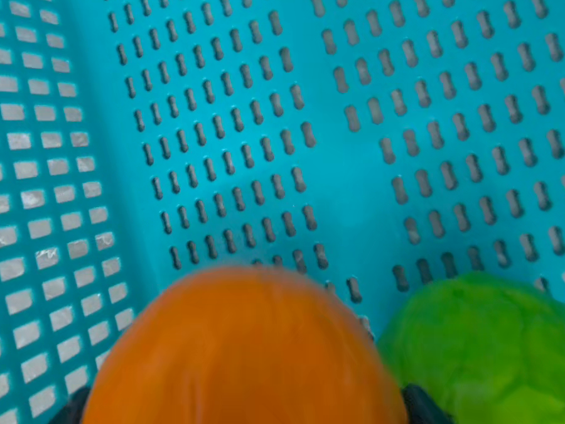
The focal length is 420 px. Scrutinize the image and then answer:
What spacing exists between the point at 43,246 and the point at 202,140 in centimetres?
7.3

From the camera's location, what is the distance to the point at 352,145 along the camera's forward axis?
168mm

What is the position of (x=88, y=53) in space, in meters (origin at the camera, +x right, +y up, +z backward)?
(-0.090, 0.069, -0.182)

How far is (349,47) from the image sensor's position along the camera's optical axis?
0.16m

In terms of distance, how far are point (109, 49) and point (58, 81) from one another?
0.03 metres

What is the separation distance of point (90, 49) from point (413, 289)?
0.557 ft

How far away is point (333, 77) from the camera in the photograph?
167 millimetres

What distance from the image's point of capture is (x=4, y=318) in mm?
132

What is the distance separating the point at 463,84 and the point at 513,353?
0.288ft

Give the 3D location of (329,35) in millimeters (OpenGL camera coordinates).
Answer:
(18, 67, -166)

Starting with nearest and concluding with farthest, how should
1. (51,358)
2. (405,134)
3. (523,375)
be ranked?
(523,375)
(51,358)
(405,134)

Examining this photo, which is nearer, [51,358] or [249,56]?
[51,358]

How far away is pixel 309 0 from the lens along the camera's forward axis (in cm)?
16.5

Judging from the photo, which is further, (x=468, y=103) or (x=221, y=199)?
(x=221, y=199)

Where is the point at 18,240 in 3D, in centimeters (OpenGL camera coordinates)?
(-9.2, -0.9, -14.1)

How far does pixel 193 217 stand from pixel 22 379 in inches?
3.22

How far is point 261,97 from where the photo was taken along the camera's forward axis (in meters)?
0.17

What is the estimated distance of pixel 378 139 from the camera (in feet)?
0.54

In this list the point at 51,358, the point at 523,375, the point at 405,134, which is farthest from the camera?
the point at 405,134

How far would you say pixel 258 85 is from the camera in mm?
173

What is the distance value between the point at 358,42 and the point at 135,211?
0.12m

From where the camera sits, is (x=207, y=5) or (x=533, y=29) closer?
(x=533, y=29)

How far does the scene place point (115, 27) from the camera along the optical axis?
18.3 centimetres
